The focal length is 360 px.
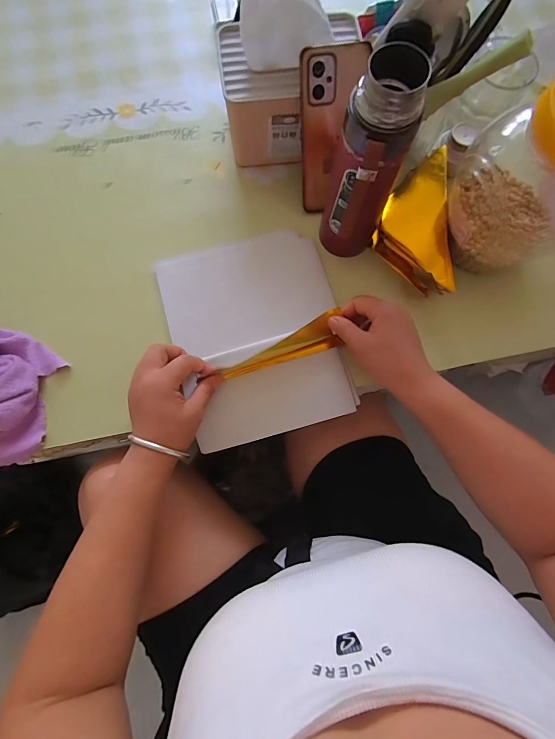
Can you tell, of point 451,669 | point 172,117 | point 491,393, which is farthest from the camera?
point 491,393

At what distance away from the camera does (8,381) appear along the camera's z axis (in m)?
0.400

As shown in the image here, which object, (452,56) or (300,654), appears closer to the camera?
(300,654)

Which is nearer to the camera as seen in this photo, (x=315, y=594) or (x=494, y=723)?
(x=494, y=723)

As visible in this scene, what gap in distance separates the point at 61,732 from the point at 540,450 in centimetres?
42.6

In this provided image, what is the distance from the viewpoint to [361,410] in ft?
1.656

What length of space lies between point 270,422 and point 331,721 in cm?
28.0

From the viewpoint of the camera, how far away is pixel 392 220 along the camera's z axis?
71.2 centimetres

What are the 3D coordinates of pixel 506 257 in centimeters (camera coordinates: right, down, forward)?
(27.0, -13.3, 42.3)

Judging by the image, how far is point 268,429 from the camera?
1.455 feet

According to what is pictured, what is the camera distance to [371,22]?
44.4cm

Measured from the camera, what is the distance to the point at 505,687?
0.610ft

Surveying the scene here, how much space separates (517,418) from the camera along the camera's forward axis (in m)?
0.950

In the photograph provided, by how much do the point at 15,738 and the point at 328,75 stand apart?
24.63 inches

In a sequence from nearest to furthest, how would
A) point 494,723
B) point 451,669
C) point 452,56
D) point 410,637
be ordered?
1. point 494,723
2. point 451,669
3. point 410,637
4. point 452,56

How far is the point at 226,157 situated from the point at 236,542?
0.513 m

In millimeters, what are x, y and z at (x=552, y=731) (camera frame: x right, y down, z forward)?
(127, 168, 166)

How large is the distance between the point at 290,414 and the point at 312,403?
3.1cm

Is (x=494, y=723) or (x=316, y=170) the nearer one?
(x=494, y=723)

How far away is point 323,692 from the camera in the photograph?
21.1cm

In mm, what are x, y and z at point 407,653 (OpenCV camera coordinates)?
(79, 174, 219)

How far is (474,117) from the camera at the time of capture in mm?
450

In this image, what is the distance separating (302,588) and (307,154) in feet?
1.518
